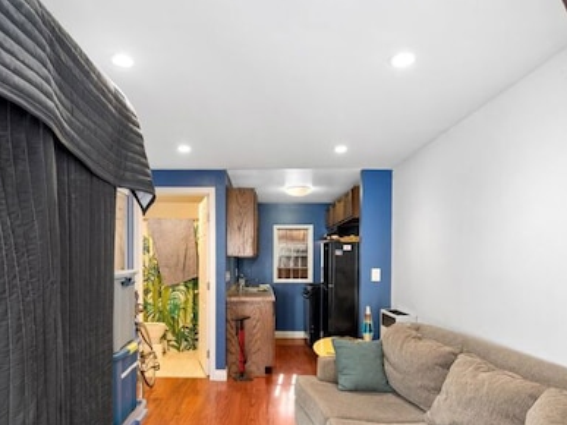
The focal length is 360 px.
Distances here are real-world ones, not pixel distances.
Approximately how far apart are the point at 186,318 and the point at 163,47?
405cm

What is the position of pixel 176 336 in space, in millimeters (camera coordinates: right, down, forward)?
(-1540, 1791, 4925)

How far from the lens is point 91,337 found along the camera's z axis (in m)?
1.32

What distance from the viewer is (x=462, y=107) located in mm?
2541

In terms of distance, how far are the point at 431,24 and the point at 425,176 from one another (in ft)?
5.91

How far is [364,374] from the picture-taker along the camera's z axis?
7.88ft

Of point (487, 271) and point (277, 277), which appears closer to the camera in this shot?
point (487, 271)

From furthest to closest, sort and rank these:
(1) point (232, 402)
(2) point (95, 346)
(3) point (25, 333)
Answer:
(1) point (232, 402) → (2) point (95, 346) → (3) point (25, 333)

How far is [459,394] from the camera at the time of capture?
177cm

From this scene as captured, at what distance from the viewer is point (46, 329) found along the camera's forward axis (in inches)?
35.1

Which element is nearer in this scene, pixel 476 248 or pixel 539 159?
pixel 539 159

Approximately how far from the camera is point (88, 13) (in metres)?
1.58

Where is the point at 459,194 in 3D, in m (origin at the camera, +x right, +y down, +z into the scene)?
(1.26, -0.11, 2.71)

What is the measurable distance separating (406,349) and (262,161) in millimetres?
2300

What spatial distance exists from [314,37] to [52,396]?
1735 millimetres

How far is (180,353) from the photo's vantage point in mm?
4844

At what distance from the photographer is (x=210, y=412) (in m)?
3.03

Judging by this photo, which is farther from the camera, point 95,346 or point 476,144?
point 476,144

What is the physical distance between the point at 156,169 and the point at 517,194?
3.39 meters

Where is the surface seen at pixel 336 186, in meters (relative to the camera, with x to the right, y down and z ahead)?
(0.70, -0.31, 5.06)

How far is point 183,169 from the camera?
4.14 meters

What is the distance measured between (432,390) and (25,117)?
7.58 feet

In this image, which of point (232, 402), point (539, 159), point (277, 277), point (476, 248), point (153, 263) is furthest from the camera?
point (277, 277)
